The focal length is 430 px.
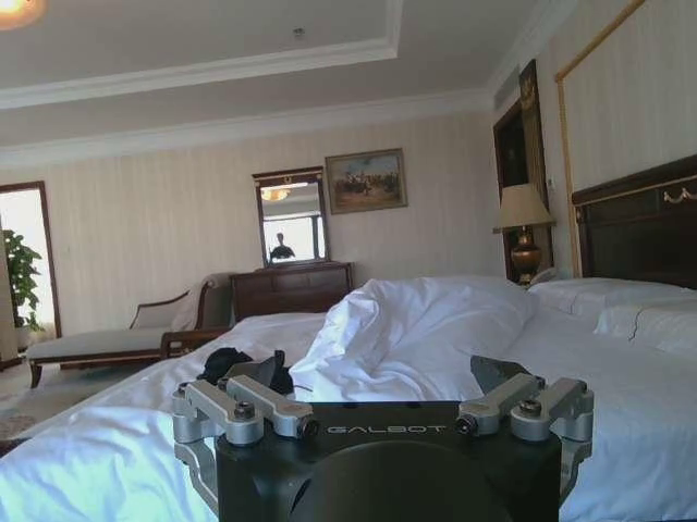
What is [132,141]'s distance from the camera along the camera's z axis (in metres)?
4.52

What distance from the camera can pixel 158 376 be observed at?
1.36 meters

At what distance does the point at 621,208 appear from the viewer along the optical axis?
215.3cm

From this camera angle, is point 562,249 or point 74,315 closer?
point 562,249

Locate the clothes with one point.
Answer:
(222, 362)

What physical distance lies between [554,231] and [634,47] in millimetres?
1344

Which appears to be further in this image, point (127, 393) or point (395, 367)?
point (127, 393)

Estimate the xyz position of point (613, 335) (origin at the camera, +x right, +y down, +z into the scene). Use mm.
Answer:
(898, 233, 1455)

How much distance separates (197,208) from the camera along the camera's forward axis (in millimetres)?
4502

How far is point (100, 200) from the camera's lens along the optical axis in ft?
14.94

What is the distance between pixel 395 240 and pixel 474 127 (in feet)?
4.57

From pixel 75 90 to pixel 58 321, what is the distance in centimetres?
249.2

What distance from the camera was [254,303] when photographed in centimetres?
402.0

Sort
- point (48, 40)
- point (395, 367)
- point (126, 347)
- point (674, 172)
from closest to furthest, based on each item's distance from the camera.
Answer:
point (395, 367) → point (674, 172) → point (48, 40) → point (126, 347)

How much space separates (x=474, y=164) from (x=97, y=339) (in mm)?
4013

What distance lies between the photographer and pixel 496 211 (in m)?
4.33

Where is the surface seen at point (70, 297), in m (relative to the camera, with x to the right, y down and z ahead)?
(-3.037, 0.324, 4.604)

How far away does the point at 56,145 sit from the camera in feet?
14.96
